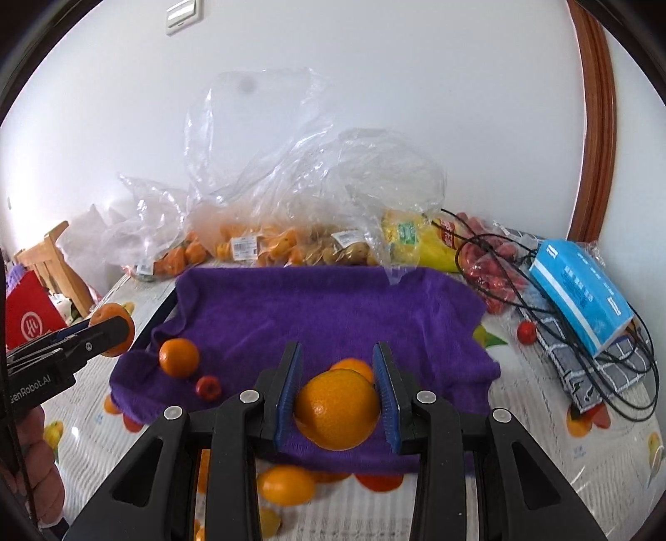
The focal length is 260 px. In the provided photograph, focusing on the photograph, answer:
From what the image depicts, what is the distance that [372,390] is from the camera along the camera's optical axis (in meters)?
0.10

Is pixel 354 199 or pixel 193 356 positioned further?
pixel 354 199

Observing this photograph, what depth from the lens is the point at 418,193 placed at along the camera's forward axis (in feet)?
0.81

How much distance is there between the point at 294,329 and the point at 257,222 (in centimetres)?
16.0

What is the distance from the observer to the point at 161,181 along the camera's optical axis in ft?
1.42

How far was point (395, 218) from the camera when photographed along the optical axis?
304 mm

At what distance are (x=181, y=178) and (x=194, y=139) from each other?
0.994ft

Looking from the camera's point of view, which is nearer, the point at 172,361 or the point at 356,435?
the point at 356,435

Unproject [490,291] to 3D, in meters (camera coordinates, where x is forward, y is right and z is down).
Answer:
(0.266, 0.181, 0.010)

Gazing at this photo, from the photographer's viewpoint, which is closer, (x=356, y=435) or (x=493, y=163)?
(x=356, y=435)

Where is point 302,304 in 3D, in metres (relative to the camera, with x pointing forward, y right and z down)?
(0.300, -0.042, 0.026)

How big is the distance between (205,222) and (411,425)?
1.093ft

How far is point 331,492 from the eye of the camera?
5.48 inches

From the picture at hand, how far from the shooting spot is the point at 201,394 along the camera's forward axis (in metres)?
0.19

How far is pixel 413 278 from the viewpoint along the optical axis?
0.936ft

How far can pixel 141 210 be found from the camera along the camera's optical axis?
277 mm

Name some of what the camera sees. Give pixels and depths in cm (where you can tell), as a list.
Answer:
- smoother yellow-orange fruit (337, 409): 8.4 cm
- bigger orange (179, 356): 20.1 cm
- blue tissue pack (578, 291)
- red bag (29, 325)
